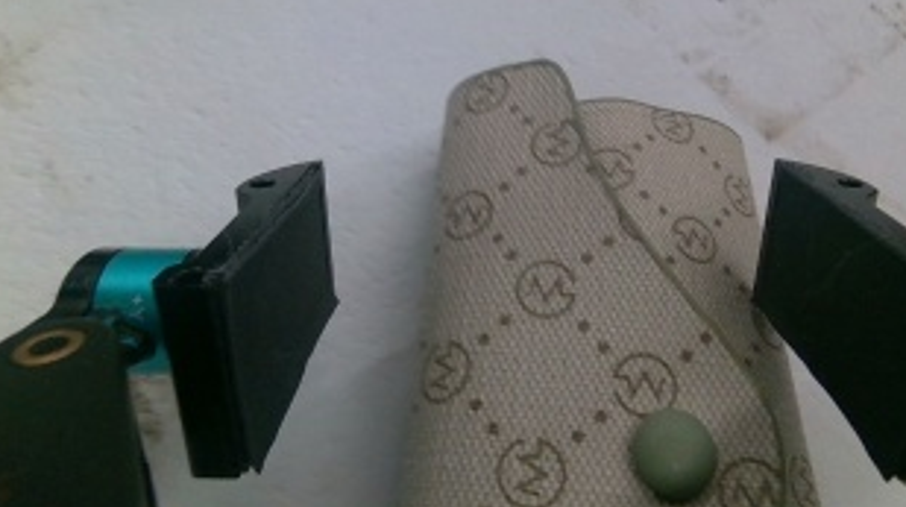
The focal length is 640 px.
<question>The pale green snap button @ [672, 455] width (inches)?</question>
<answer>0.5 inches</answer>
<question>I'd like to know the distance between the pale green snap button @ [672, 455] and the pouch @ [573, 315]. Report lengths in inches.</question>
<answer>1.0 inches</answer>
